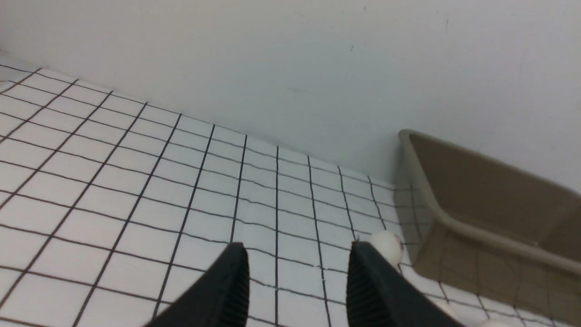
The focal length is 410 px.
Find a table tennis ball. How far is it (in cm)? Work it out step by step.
Pixel: (386, 242)
Endpoints: (377, 232), (402, 257)
Span in the image = √((402 − 377)² + (257 − 232)²) = 35 px
True span ≈ 3.6 cm
Distance = focal length × true span / span in the image = 410 × 3.6 / 35 = 42.2 cm
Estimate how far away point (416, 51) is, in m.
0.537
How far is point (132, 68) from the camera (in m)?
0.558
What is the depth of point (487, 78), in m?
0.552
